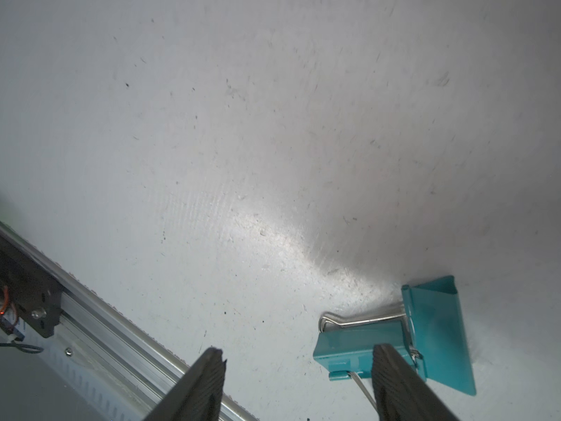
Q1. Verify: the spot at <415, 54> has smaller depth from the camera than the spot at <109, 246>. True or false?
A1. True

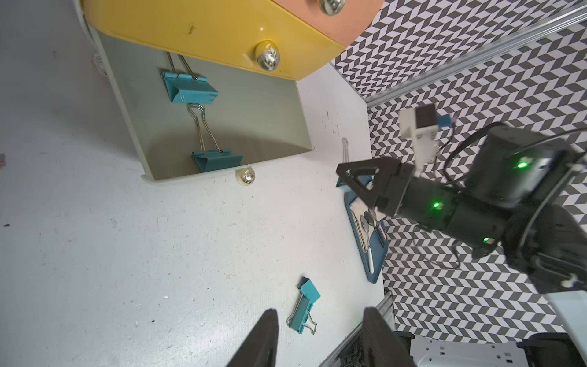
Q2. Verify: the spot at <256, 122> has smaller depth from the camera than the spot at <189, 139>. True or false?
A2. False

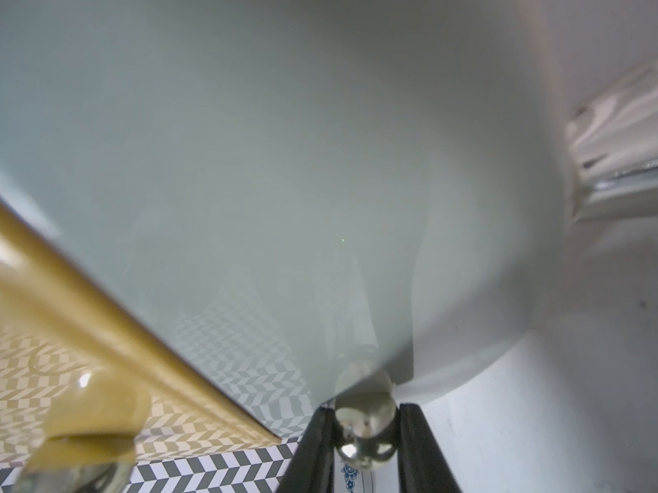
Q3. Verify: the spot at <156, 423> has smaller depth from the camera than the spot at <418, 422>. True or false?
A3. False

